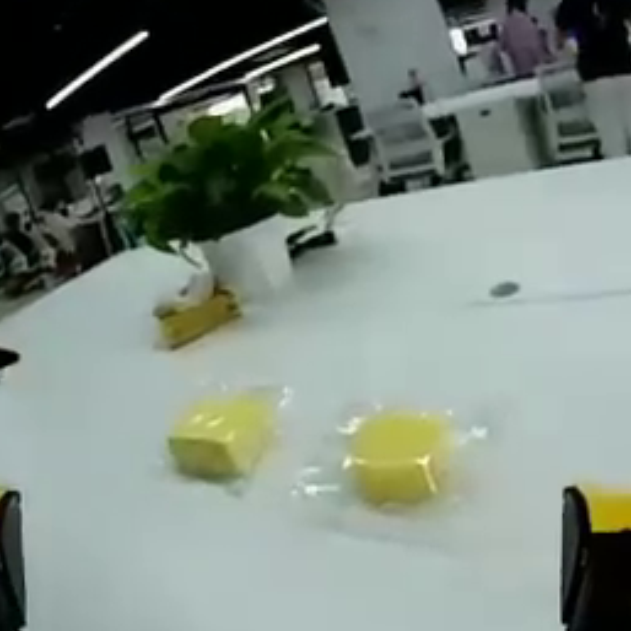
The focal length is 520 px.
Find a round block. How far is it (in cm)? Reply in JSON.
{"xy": [396, 455], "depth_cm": 34.9}
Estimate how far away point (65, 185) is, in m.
5.497
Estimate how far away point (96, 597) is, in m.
0.335
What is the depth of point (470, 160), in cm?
318.4
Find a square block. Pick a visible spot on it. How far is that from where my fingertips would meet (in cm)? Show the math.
Where the fingertips would meet: pixel (334, 480), depth ~ 12.8 cm
Square block: pixel (222, 433), depth ~ 45.4 cm
Ahead = object depth - fingertip depth = 45.4 - 12.8 = 32.6 cm
Right of the fingertips ~ -7.4 cm
Down from the fingertips ~ 9.4 cm
Distance = sqrt(ahead**2 + right**2 + down**2) = sqrt(32.6**2 + (-7.4)**2 + 9.4**2) = 34.7 cm
